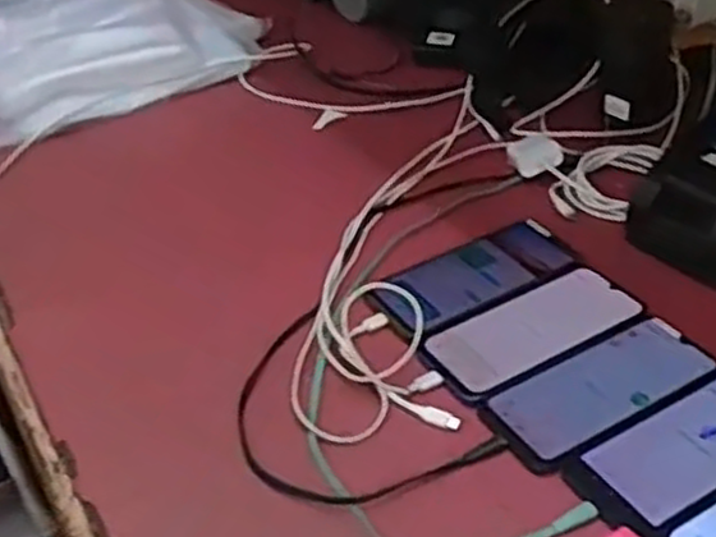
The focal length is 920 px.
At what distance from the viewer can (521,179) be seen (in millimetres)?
856

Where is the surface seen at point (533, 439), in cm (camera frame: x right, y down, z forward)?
(11.6, 11.2, 59.4)

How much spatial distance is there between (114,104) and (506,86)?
435 millimetres

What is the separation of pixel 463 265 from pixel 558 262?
78mm

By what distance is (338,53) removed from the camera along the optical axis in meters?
1.157

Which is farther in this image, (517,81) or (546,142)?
(517,81)

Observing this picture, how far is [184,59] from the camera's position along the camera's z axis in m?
1.085

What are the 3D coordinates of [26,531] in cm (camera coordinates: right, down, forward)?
(-54.4, 43.7, 158.7)

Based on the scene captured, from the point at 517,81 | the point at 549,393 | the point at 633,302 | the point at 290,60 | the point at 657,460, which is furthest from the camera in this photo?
the point at 290,60

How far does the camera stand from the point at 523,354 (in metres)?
0.651

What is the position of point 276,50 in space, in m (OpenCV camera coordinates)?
(-0.094, -0.261, 1.127)

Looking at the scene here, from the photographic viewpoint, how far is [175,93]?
1.084 meters

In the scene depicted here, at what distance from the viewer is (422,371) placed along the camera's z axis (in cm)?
65.4

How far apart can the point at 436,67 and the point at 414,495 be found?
0.611 meters

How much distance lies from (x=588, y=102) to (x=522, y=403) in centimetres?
45.1

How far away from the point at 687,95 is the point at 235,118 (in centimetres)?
47.3

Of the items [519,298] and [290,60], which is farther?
[290,60]

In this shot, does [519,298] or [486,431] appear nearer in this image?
[486,431]

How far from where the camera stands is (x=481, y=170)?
0.884m

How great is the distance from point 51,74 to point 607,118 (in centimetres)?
62.0

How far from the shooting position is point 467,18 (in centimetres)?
107.0

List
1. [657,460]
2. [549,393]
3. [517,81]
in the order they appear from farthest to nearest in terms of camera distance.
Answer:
1. [517,81]
2. [549,393]
3. [657,460]

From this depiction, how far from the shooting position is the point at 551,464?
57.6cm
